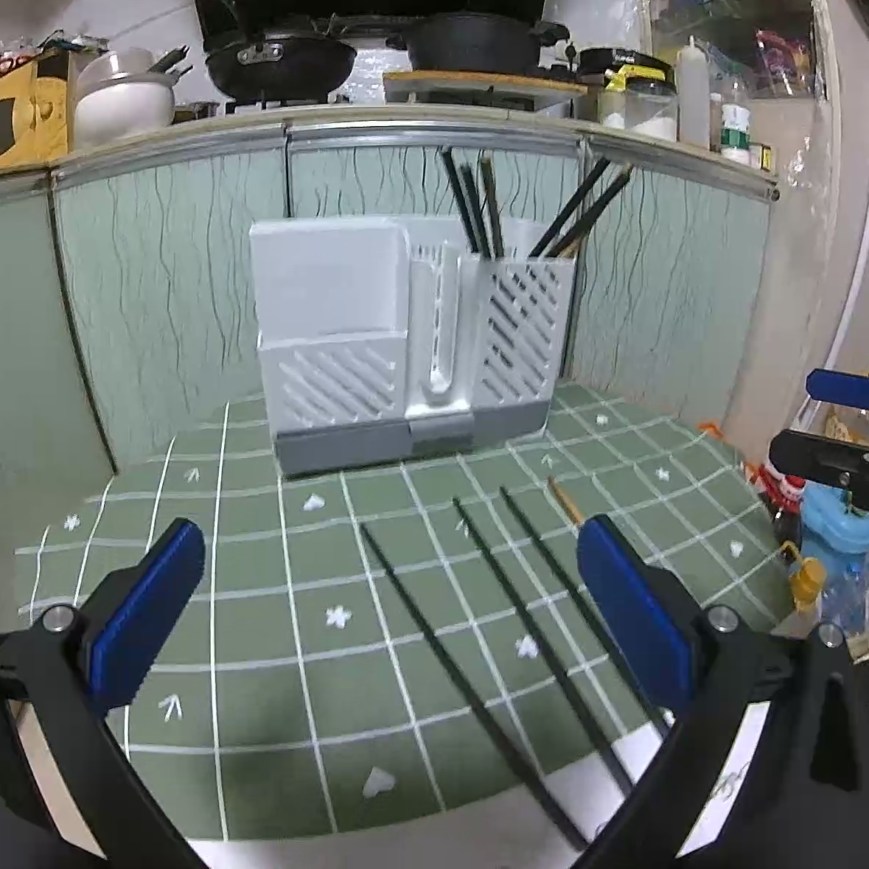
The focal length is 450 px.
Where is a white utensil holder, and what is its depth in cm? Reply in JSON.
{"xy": [398, 345], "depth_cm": 31.6}
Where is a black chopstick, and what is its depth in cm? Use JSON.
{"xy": [513, 757], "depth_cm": 15.8}
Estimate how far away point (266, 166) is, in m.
0.593
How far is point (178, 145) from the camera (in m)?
0.566
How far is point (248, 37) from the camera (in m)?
0.587
